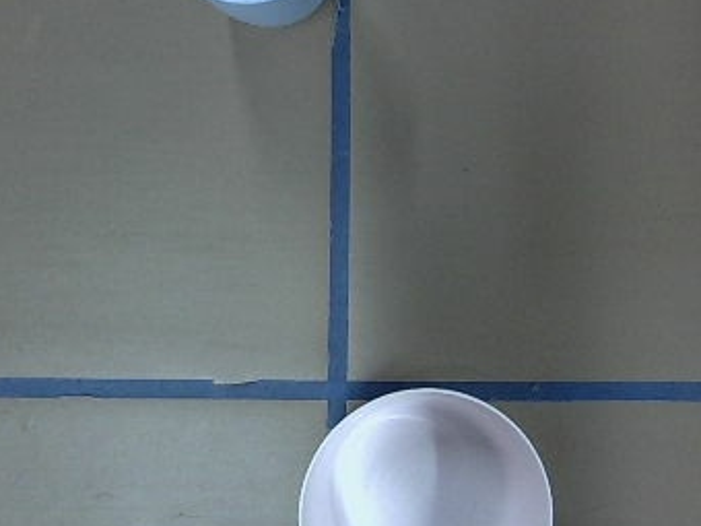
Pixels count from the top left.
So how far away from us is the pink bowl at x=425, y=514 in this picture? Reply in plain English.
I'd say 497 mm.
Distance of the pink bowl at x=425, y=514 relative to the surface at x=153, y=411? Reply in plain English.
It comes to 150 mm.
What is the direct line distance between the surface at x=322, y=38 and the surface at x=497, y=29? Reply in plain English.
That's roughly 91 mm.
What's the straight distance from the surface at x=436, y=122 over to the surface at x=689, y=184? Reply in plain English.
The distance is about 136 mm.
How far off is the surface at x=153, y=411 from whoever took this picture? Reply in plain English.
501 mm or so.
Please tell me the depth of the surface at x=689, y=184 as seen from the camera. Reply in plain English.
Somewhere near 490 mm.
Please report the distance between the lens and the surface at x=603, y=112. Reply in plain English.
490 mm.
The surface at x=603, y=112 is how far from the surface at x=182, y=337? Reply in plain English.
It's about 247 mm.
